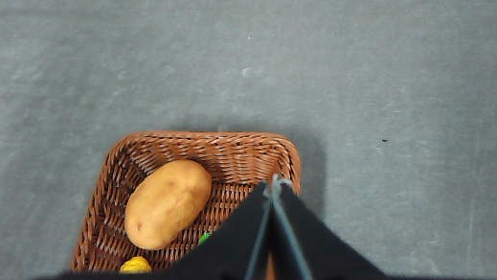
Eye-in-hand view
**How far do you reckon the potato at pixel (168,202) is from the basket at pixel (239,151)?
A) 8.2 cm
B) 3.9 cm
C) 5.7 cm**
A)

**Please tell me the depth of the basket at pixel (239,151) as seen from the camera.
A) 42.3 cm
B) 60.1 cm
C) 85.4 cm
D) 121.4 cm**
A)

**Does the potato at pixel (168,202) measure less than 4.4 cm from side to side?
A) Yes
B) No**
B)

